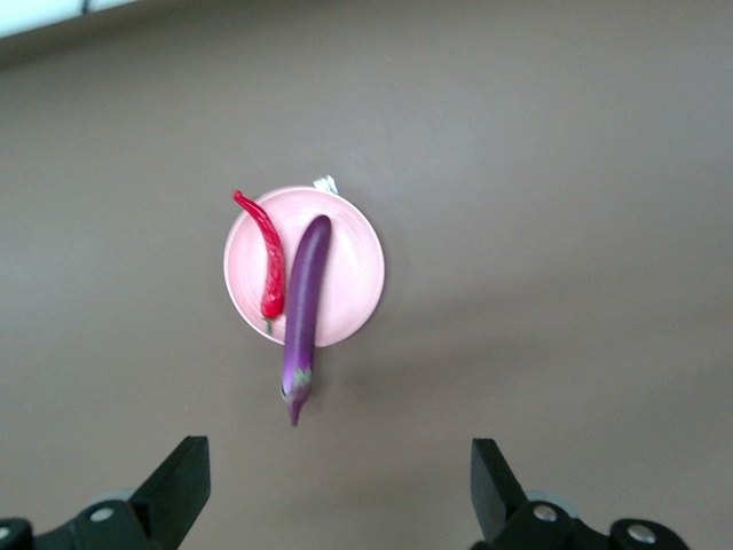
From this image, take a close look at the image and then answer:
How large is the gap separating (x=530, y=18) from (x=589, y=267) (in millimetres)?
305

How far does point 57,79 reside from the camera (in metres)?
0.56

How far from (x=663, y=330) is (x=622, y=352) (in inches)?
2.21

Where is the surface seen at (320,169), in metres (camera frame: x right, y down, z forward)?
(-0.062, -0.139, 0.555)

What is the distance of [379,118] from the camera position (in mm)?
543

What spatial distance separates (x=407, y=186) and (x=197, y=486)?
0.46 metres

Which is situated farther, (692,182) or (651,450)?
(651,450)

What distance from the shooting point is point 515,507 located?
11.2 cm

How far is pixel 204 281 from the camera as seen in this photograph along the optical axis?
57.9 centimetres

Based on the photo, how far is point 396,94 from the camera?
0.54m

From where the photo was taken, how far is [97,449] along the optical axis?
2.010ft

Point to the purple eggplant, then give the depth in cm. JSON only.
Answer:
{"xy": [304, 304], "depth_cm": 53.7}

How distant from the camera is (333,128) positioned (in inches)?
21.58

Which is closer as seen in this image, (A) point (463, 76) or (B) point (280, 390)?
(A) point (463, 76)

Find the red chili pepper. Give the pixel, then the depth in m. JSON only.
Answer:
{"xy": [270, 258], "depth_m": 0.550}

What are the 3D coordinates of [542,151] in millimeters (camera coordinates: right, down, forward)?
(209, -155, 535)

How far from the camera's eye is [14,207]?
583 mm

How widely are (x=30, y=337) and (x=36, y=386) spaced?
0.07 meters

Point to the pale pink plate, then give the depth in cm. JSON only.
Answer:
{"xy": [356, 262], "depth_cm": 55.6}
